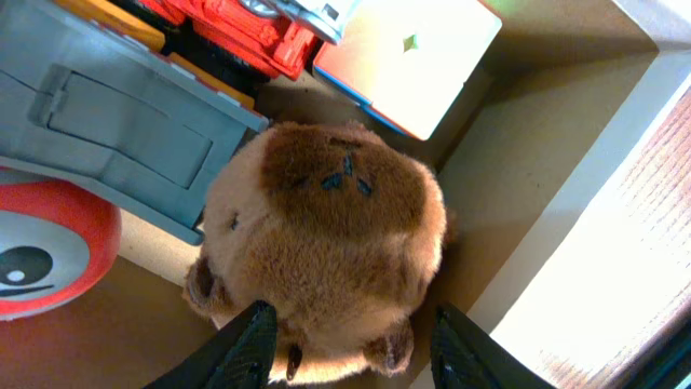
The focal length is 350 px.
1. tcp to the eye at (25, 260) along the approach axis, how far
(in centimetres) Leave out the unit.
0.9
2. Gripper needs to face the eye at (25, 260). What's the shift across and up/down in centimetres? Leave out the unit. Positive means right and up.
[-9.1, +1.2]
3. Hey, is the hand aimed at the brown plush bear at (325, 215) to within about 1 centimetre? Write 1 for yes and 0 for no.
0
